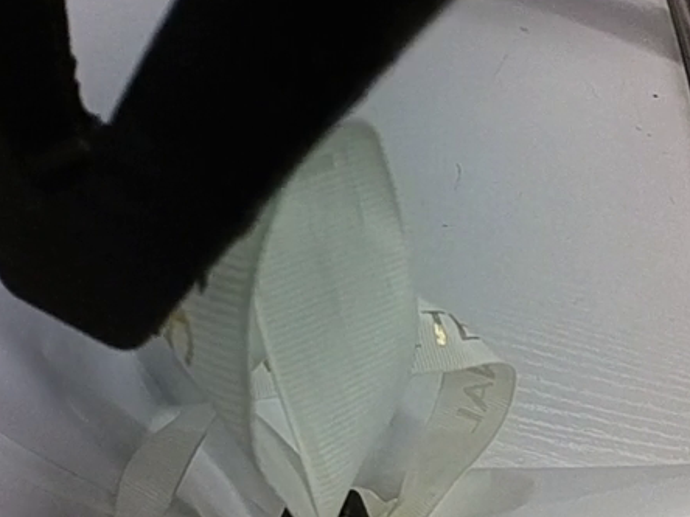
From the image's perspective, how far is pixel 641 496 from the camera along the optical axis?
0.131 metres

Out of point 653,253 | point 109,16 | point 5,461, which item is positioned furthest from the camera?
point 109,16

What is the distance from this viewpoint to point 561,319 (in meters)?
0.214

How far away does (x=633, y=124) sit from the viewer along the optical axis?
0.932ft

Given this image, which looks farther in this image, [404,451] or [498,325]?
[498,325]

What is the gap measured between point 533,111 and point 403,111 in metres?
0.078

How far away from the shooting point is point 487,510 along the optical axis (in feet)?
0.456

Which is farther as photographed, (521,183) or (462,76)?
(462,76)

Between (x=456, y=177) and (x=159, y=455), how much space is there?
182 mm

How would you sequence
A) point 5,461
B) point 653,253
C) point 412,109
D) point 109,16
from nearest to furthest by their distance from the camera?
1. point 5,461
2. point 653,253
3. point 412,109
4. point 109,16

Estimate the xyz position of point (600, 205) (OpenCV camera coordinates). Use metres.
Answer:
(0.131, -0.026, 0.248)

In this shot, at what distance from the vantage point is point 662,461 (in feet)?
0.592

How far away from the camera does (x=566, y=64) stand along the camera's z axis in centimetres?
31.2

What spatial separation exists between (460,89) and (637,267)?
0.140 m

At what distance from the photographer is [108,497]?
16.3cm

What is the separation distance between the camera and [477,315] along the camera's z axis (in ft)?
0.702

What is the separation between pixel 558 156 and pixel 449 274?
10.2cm

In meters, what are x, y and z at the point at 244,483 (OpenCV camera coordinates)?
(-0.032, 0.074, 0.161)

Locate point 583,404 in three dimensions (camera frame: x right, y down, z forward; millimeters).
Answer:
(96, 59, 194)

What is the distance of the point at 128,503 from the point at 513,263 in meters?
0.184

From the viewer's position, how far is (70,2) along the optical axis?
33.8 centimetres

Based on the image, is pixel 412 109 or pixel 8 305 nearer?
pixel 8 305

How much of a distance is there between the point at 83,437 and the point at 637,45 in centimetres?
42.1
